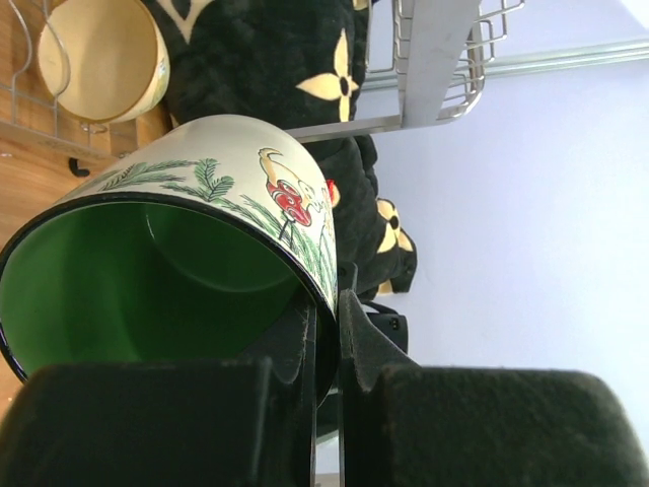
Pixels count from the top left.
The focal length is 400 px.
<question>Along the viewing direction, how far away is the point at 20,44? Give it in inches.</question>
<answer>14 in</answer>
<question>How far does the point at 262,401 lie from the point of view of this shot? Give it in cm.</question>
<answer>3 cm</answer>
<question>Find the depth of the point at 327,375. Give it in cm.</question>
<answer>12 cm</answer>
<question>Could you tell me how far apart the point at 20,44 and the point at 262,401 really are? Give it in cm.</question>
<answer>47 cm</answer>
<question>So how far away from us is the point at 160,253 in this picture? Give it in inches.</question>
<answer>7 in</answer>
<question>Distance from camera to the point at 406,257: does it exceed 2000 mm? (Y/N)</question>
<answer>N</answer>
